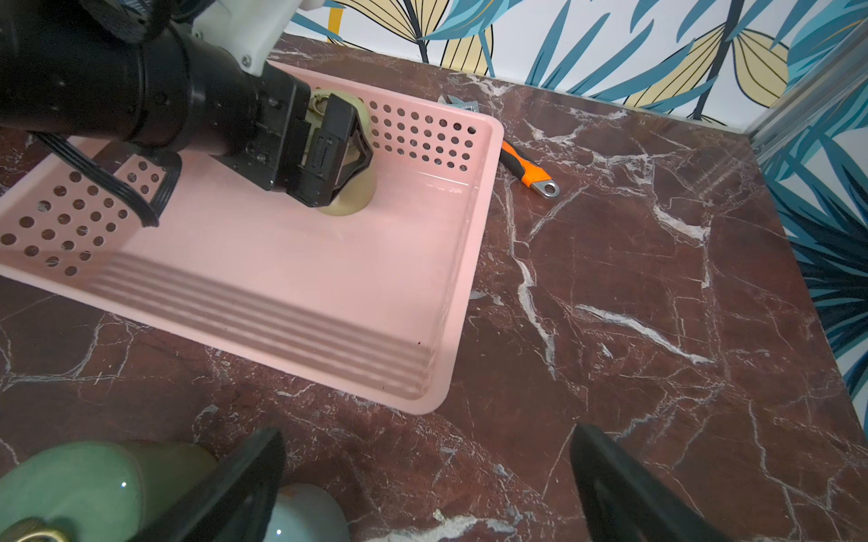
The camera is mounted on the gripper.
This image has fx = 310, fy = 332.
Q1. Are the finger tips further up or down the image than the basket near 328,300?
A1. down

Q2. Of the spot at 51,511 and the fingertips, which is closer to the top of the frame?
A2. the fingertips

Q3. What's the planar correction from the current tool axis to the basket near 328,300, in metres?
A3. left by 0.094, down by 0.066

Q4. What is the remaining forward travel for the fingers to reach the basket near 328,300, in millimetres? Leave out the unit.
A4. 180

